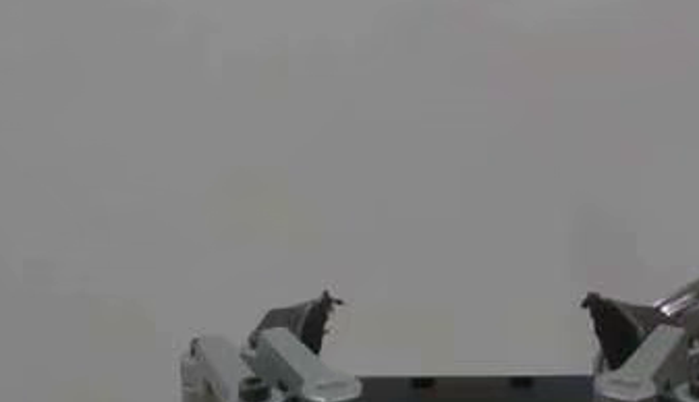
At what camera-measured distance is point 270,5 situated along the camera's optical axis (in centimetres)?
65.5

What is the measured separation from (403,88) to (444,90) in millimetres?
40

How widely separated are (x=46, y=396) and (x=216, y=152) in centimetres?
27.5

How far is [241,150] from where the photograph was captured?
661 mm

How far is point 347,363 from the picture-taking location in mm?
662

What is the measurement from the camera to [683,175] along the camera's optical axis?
64.1cm

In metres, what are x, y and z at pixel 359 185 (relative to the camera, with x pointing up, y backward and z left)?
(0.016, -0.658, -0.012)

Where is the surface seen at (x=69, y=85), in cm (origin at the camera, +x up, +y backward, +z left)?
(10.9, -66.3, 26.0)

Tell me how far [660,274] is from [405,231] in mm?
253

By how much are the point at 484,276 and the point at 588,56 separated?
238mm

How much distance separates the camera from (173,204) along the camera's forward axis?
666 mm

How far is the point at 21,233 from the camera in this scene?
67.2 cm

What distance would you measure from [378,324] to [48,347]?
0.307 m

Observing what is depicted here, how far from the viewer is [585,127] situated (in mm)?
645

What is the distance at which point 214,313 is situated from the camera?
2.194ft

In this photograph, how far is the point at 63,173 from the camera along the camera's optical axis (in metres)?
0.668

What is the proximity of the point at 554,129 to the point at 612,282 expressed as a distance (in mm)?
159

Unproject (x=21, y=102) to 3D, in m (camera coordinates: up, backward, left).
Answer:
(0.093, -0.665, 0.303)
